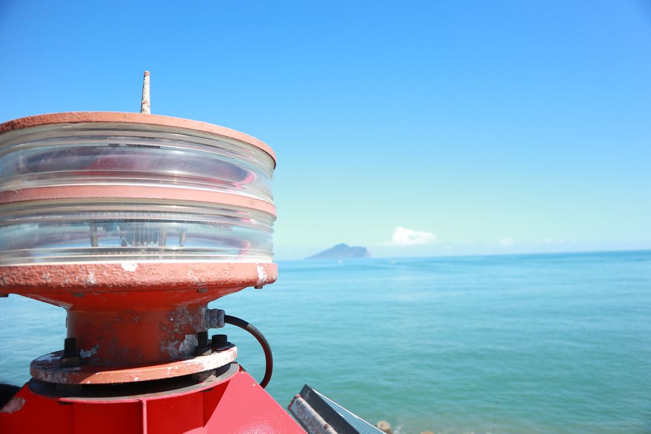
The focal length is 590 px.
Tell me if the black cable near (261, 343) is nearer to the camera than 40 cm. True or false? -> False
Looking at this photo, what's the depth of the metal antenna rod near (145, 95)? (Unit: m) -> 0.631 m
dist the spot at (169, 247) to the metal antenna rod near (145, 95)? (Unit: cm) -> 17.9 cm
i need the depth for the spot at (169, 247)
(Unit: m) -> 0.561 m
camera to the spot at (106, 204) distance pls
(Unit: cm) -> 55.0 cm
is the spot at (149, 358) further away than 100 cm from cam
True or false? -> False
